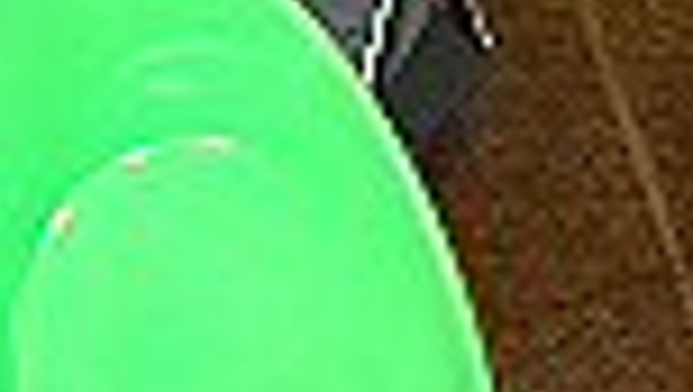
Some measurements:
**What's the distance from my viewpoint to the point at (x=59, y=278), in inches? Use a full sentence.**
Looking through the camera, the point at (x=59, y=278) is about 7.4in away.

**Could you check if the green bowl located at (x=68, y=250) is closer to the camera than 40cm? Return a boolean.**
True

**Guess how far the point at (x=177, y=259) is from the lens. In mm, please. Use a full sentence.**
From the viewpoint of this photo, the point at (x=177, y=259) is 174mm away.

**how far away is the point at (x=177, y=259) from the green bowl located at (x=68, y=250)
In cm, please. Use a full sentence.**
The 3D distance between the green bowl located at (x=68, y=250) and the point at (x=177, y=259) comes to 3.0cm.

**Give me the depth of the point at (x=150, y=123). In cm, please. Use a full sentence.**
The depth of the point at (x=150, y=123) is 17.7cm.

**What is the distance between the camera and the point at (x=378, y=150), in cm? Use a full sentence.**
The distance between the lens and the point at (x=378, y=150) is 12.4cm.

